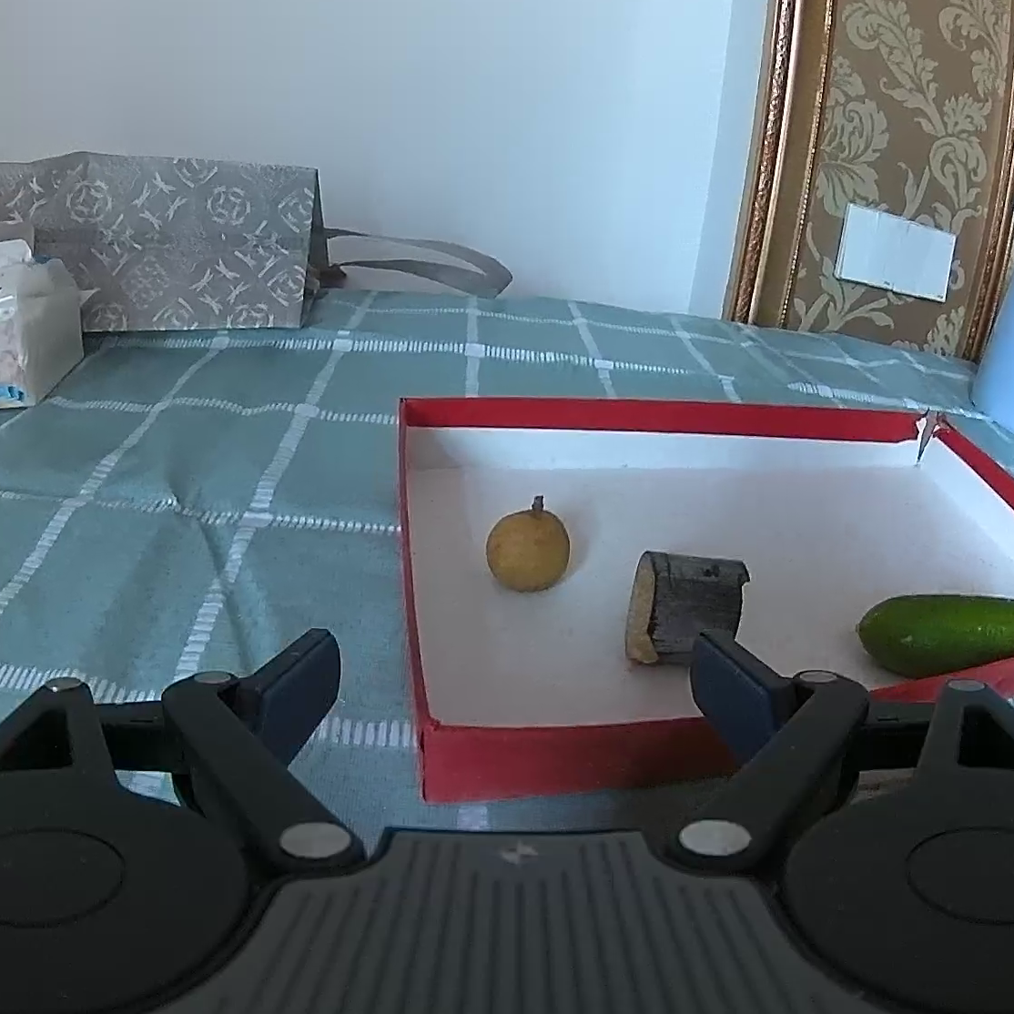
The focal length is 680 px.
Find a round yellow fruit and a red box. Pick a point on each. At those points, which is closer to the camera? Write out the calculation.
Round yellow fruit: pixel (525, 546), depth ≈ 23.5 cm
Red box: pixel (839, 509), depth ≈ 32.1 cm
Compare the depths: 23.5 < 32.1
Closer to the camera: round yellow fruit
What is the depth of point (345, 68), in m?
0.63
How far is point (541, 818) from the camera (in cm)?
16.5
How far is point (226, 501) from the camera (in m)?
0.28
